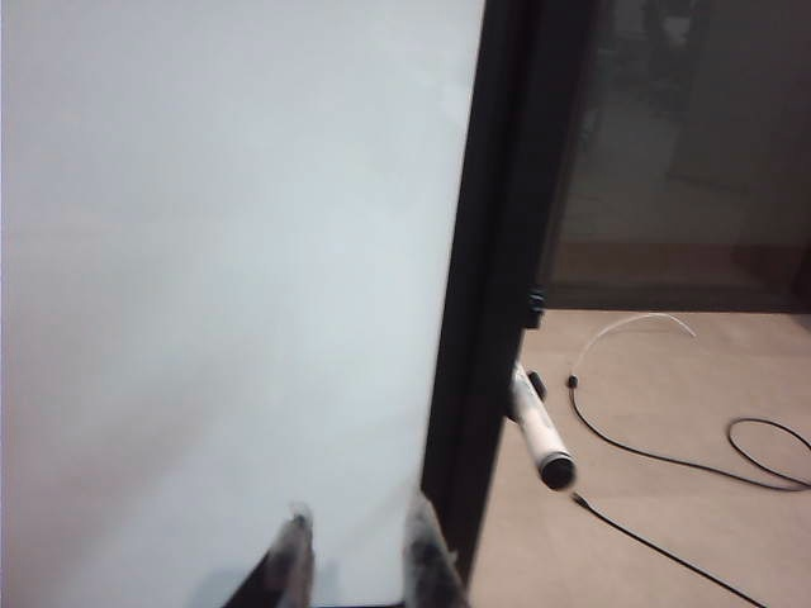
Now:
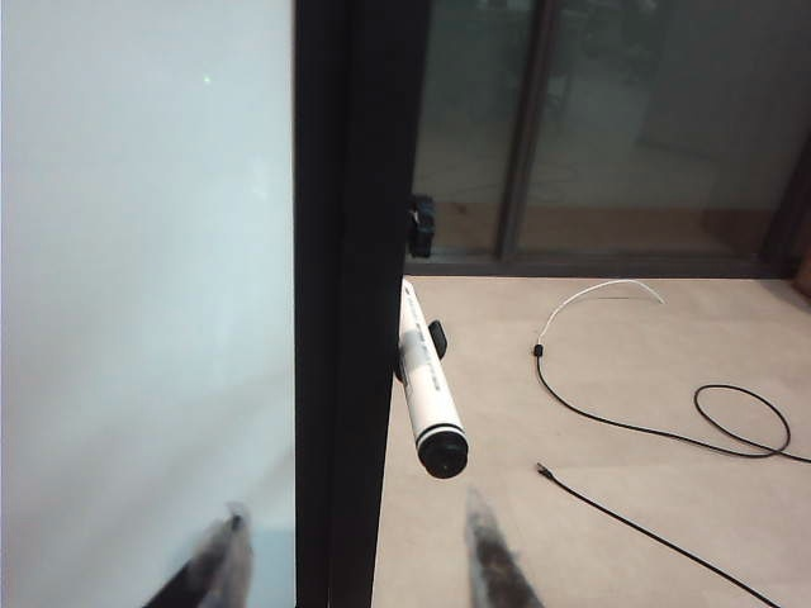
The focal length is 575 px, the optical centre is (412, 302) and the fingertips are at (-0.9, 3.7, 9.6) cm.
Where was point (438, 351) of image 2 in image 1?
[539, 396]
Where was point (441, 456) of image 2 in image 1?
[555, 473]
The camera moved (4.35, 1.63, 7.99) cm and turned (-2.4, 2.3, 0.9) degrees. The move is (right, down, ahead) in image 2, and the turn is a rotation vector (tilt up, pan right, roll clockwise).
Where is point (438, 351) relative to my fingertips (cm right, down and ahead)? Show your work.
Same point in image 1: (539, 396)
Lens distortion: small
Corrected for the turn = (539, 396) rotated by (2.4, -2.3, -0.9) degrees = (516, 369)
Parallax in x = 516 − 438 = 78 px
Pixels from centre = 516 − 412 = 104 px
Depth = (focal length × move right − pixels from centre × move ahead) / parallax = (575 × 4.35 − 104 × 7.99) / 78 = (2501.25 − 830.96) / 78 = 1670.29 / 78 = 21.4 cm
Right of the camera = (x − centre x) × depth / focal length = (438 − 412) × 21.4 / 575 = 1.0 cm
Down from the camera = (y − centre y) × depth / focal length = (351 − 302) × 21.4 / 575 = 1.8 cm
From the fingertips = (right, down, depth) − fingertips = (1.0, 1.8, 21.4) − (-0.9, 3.7, 9.6) = (1.9, -1.9, 11.8) cm
Would the fingertips close on that exact spot? no
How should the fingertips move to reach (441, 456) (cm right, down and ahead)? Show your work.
Same point in image 1: (555, 473)
Lens distortion: small
Corrected for the turn = (555, 473) rotated by (2.4, -2.3, -0.9) degrees = (532, 444)
Parallax in x = 532 − 441 = 91 px
Pixels from centre = 532 − 412 = 120 px
Depth = (focal length × move right − pixels from centre × move ahead) / parallax = (575 × 4.35 − 120 × 7.99) / 91 = (2501.25 − 958.8) / 91 = 1542.45 / 91 = 16.9 cm
Right of the camera = (x − centre x) × depth / focal length = (441 − 412) × 16.9 / 575 = 0.9 cm
Down from the camera = (y − centre y) × depth / focal length = (456 − 302) × 16.9 / 575 = 4.5 cm
From the fingertips = (right, down, depth) − fingertips = (0.9, 4.5, 16.9) − (-0.9, 3.7, 9.6) = (1.8, 0.8, 7.3) cm
Would the fingertips close on that exact spot? no
